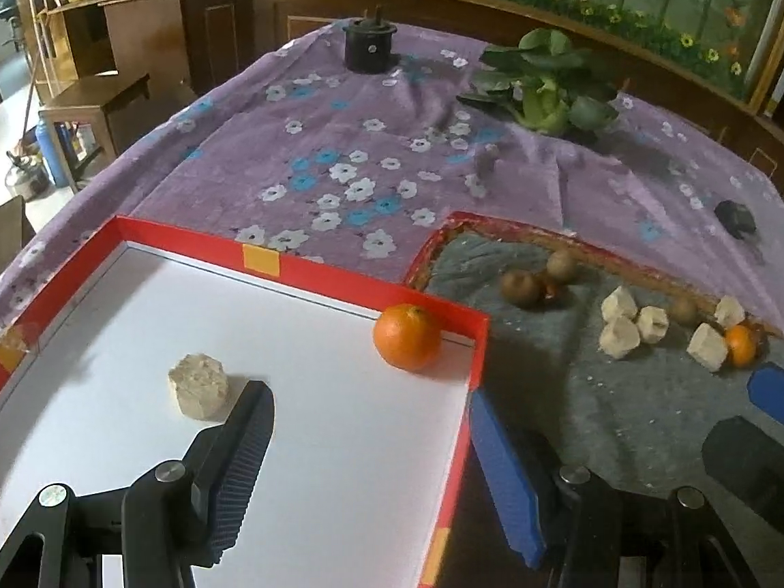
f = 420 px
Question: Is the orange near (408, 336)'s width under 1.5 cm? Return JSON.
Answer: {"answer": false}

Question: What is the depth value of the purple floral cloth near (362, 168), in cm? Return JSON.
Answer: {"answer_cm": 35.0}

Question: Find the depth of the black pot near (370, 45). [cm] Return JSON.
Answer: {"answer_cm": 45.6}

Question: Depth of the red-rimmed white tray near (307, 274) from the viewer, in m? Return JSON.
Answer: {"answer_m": 0.238}

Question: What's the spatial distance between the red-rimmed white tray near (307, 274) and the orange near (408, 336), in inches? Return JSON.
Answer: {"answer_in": 2.8}

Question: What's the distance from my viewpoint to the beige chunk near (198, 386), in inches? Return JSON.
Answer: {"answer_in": 7.3}

